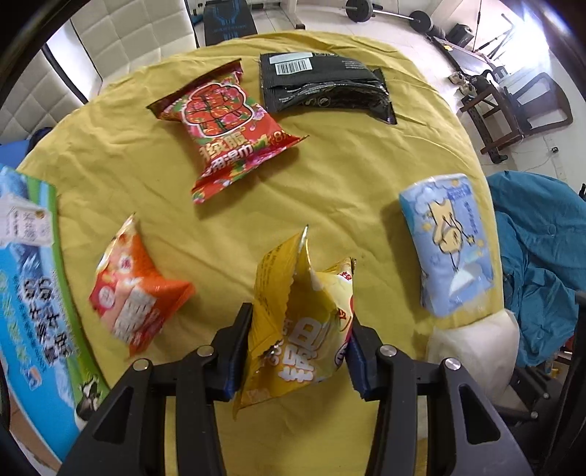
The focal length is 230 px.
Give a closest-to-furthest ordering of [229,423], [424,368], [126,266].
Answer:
[424,368], [126,266], [229,423]

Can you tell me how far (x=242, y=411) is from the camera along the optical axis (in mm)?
138

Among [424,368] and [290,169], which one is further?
[290,169]

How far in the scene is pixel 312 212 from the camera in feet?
0.499

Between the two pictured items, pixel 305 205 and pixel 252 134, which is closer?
pixel 252 134

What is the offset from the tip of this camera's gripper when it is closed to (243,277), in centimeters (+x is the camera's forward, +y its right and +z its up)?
(1.6, -3.4, 1.7)

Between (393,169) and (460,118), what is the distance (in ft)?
5.743

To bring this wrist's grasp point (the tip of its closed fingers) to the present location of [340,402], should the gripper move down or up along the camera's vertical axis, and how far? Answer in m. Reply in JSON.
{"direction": "down", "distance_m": 0.086}

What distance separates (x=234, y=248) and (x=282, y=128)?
0.315ft

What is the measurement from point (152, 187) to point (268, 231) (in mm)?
97

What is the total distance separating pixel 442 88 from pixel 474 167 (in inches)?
69.59

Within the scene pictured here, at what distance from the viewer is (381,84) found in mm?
153

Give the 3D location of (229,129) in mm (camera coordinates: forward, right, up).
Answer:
(129, -44, 80)

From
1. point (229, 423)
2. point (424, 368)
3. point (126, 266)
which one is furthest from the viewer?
point (229, 423)

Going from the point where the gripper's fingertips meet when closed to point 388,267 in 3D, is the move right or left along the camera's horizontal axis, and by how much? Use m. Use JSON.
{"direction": "right", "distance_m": 0.068}

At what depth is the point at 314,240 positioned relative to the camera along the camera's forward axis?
15.1cm

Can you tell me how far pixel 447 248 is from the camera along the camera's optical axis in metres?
0.127

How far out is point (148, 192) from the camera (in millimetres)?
140

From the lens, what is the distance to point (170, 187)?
143 mm

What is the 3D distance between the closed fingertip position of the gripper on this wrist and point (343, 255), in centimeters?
5.0

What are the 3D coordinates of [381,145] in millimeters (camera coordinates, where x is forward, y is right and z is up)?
(159, 70, 85)

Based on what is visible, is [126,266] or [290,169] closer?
[126,266]

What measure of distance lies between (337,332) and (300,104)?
166 millimetres

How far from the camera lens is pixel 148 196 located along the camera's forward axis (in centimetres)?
14.0

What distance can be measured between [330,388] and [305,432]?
0.051 metres

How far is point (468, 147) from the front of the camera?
173 millimetres

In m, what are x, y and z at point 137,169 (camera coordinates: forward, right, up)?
(0.139, -0.127, 0.065)
